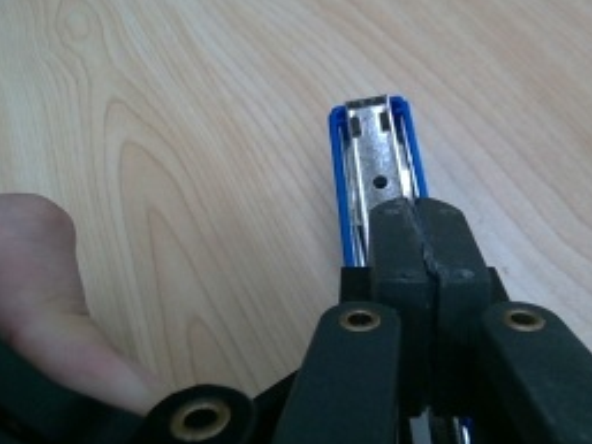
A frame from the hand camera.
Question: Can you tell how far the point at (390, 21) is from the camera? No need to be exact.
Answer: It's about 222 millimetres away.

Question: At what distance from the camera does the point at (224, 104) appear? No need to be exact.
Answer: 220 millimetres.

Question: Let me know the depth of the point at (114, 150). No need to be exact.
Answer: It's about 221 millimetres away.

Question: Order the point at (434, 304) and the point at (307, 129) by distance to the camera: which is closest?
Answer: Closer: the point at (434, 304)

